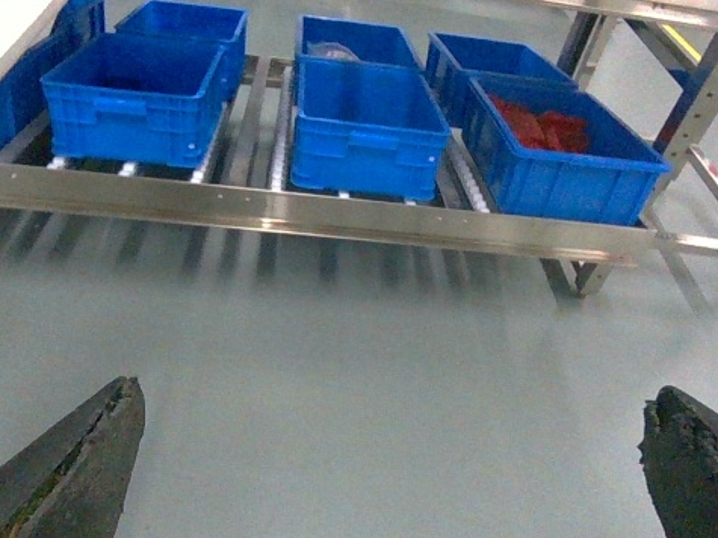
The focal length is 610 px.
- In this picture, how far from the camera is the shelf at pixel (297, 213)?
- Maybe 127.1 centimetres.
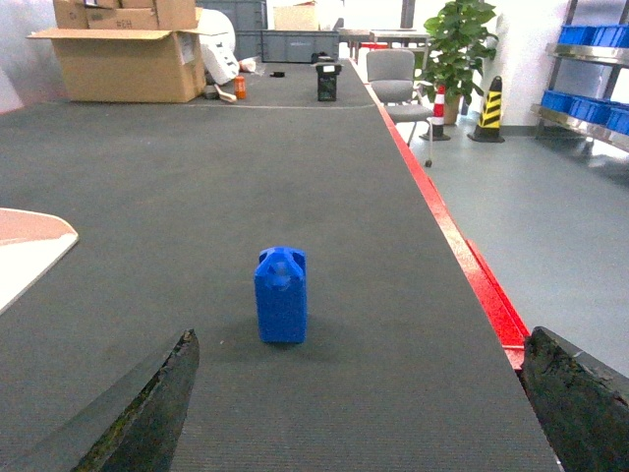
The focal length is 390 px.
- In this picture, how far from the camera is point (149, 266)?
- Maybe 52.0 centimetres.
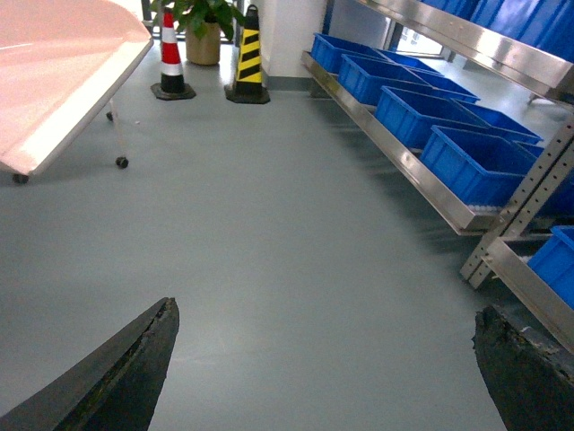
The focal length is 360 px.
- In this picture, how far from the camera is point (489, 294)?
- Maybe 158.9 centimetres.
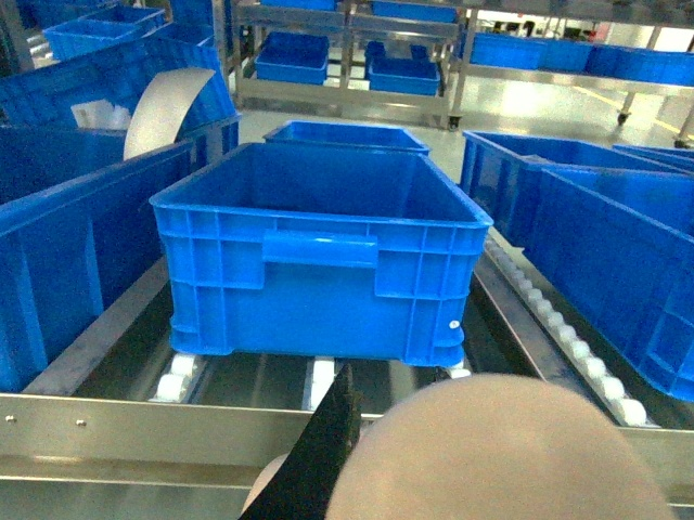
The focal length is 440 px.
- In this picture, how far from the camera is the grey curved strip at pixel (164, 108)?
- Maybe 70.4 centimetres.
